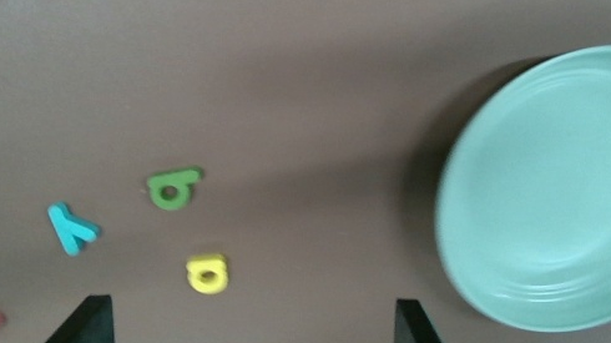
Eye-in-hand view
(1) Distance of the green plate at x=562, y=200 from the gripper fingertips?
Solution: 26.1cm
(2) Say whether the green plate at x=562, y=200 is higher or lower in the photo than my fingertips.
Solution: higher
